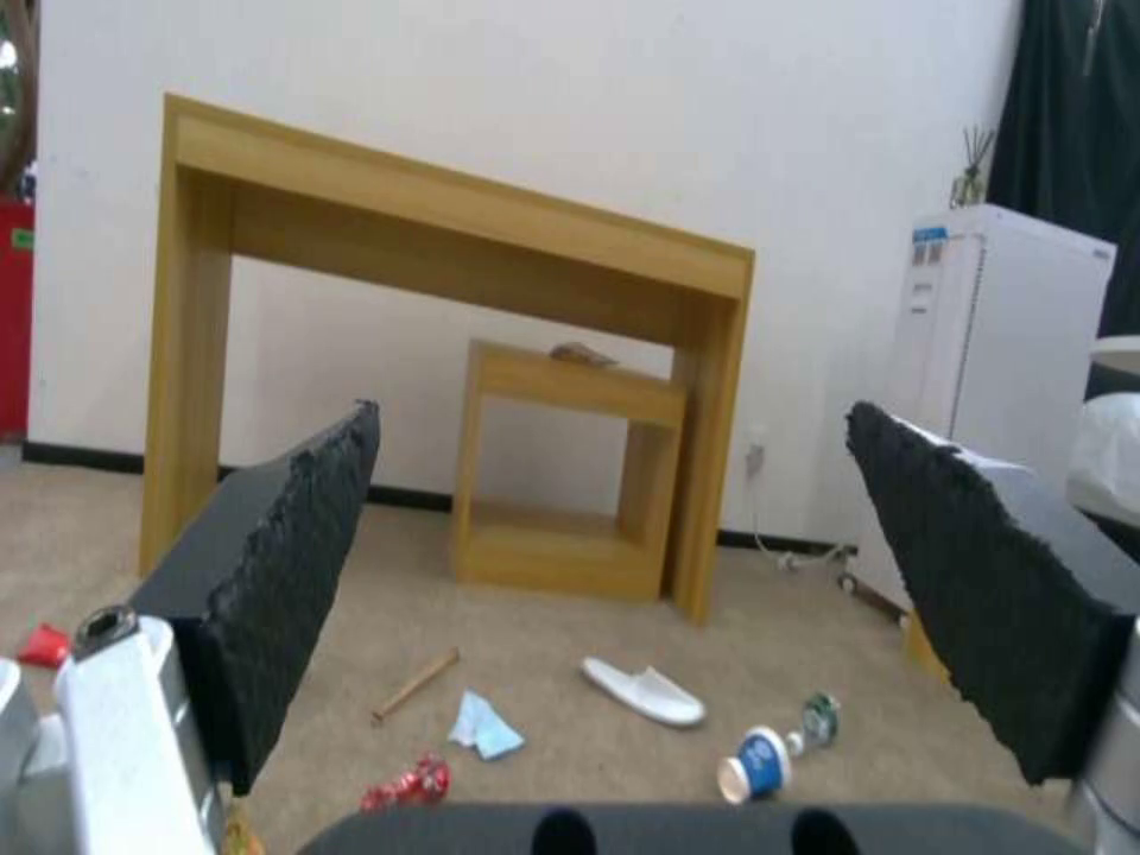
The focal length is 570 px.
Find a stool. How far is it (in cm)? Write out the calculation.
Pixel: (505, 544)
Endpoints: (460, 460), (674, 484)
Apparent size = sqrt((674 - 460)^2 + (484 - 460)^2) = 215 px
Real size ≈ 59.3 cm
Depth = focal length * real size / apparent size = 570 * 59.3 / 215 = 157.2 cm
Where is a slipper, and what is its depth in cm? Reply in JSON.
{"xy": [651, 692], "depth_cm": 114.8}
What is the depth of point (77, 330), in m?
1.666
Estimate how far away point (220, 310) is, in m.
1.472
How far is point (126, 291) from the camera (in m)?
1.689
